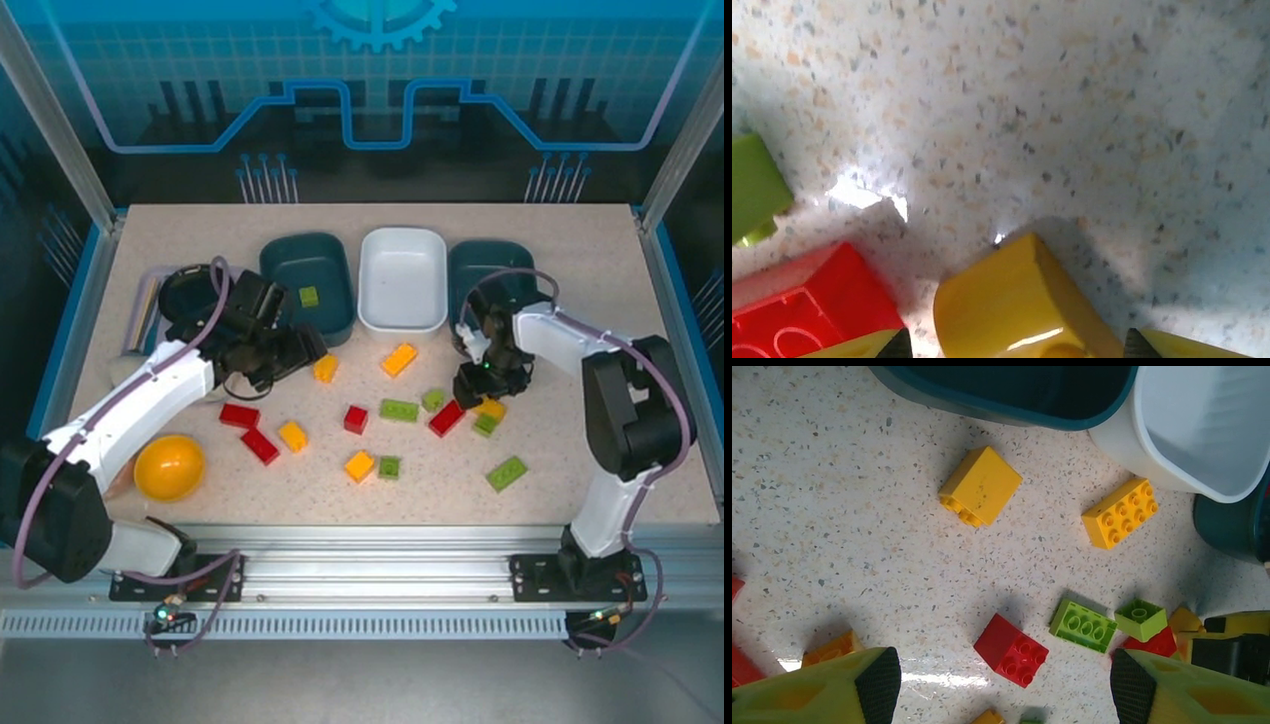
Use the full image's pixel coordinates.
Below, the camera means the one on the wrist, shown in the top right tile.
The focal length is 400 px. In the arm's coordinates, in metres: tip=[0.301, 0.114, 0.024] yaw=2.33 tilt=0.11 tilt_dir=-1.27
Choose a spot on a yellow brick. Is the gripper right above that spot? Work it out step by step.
Yellow brick: pixel (1026, 335)
Where the gripper would land: (1016, 349)
Gap right in the image ≈ 0.003 m
Gap up in the image ≈ 0.009 m
Image right, in the arm's axes = (cos(yaw), sin(yaw)) = (cos(2.33), sin(2.33)) = (-0.688, 0.725)
Image up, in the arm's axes = (-sin(yaw), cos(yaw)) = (-0.725, -0.688)
Move = gap right × image right + gap up × image up = 0.003 × (-0.688, 0.725) + 0.009 × (-0.725, -0.688) = (-0.009, -0.004) m
New position = tip + move = (0.301, 0.114) + (-0.009, -0.004) = (0.292, 0.110) m
Length of the move = √((-0.009)² + (-0.004)²) = 0.010 m
Lined up (within 0.02 m)? 0.010 < 0.02, so yes
